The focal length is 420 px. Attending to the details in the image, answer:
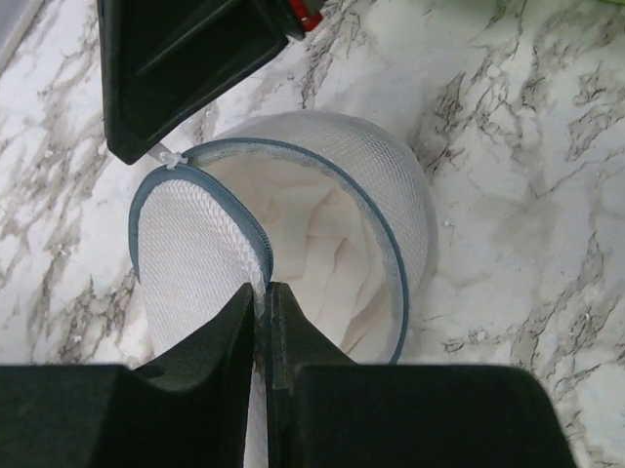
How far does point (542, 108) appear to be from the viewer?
1.014ft

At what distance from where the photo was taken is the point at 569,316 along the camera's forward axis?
27.4cm

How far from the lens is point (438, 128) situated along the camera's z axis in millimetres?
326

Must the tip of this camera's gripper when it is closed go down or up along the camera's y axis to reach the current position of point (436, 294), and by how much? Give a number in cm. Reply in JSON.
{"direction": "down", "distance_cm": 2.2}

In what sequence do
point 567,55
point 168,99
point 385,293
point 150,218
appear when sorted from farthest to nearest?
point 567,55 > point 385,293 > point 150,218 > point 168,99

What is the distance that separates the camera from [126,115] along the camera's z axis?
153 mm

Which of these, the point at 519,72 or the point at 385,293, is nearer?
the point at 385,293

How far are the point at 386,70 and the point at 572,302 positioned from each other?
0.713 feet

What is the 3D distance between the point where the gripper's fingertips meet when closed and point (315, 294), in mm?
63

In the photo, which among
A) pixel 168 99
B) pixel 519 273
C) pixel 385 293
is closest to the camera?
pixel 168 99

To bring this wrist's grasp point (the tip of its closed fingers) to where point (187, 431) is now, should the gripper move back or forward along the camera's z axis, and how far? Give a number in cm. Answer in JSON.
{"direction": "back", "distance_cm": 10.1}

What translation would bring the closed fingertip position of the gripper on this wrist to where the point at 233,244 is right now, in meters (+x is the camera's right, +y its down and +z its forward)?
(-0.011, -0.017, 0.004)

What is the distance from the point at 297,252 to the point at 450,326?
0.469 feet

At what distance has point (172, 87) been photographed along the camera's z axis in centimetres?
15.4

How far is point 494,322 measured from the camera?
0.28m

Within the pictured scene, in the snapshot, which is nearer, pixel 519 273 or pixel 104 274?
pixel 519 273

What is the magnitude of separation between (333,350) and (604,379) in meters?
0.25

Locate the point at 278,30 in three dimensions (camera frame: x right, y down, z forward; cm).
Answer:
(-1.2, -7.1, 14.7)

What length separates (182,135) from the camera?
389mm

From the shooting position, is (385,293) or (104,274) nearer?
(385,293)

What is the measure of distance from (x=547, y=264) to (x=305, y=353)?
0.25 meters

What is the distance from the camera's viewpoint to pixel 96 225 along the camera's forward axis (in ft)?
1.28

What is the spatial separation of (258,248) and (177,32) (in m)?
0.08

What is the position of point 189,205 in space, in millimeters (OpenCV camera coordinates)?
(-48, -11, 164)

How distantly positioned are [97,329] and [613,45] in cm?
45.9

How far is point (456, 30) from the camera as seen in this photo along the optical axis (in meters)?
0.34

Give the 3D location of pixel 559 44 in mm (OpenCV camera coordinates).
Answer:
(177, -137, 317)
